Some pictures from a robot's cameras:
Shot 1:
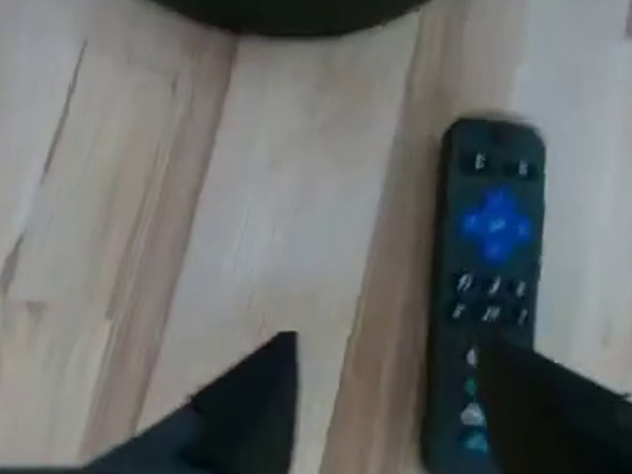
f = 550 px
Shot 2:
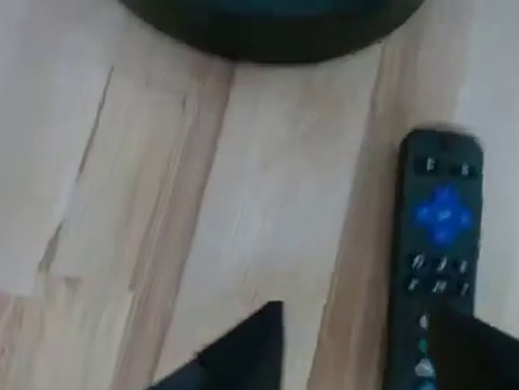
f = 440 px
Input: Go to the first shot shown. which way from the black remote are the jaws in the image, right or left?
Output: left
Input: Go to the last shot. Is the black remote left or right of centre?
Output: right
